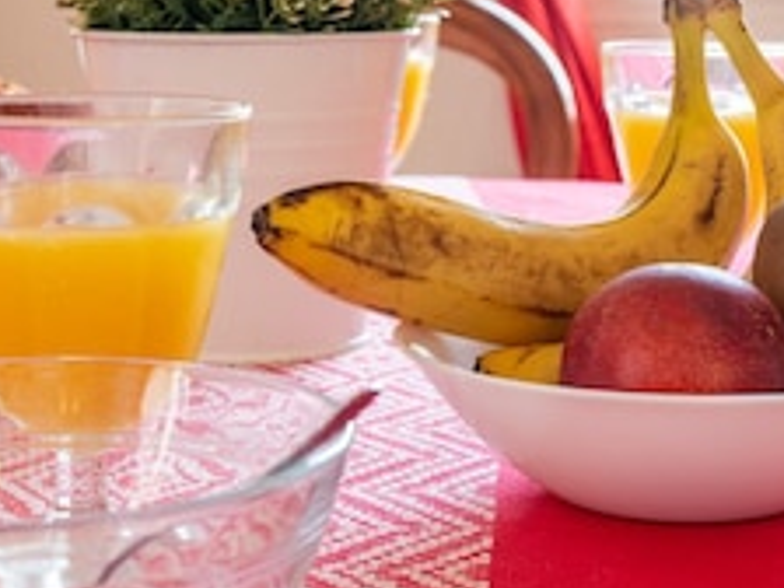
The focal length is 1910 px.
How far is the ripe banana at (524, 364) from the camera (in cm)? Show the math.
Opposite edges: (476, 364), (562, 364)
Physical size ~ 3.5 cm
Apparent size = 562 - 476 = 86 px
Depth = focal length * physical size / apparent size = 1910 * 3.5 / 86 = 77.7 cm
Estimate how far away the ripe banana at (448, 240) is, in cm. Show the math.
Opposite edges: (260, 250), (704, 50)
Physical size ~ 20.4 cm
Apparent size = sqrt((704 - 260)**2 + (250 - 50)**2) = 487 px
Depth = focal length * physical size / apparent size = 1910 * 20.4 / 487 = 80.0 cm
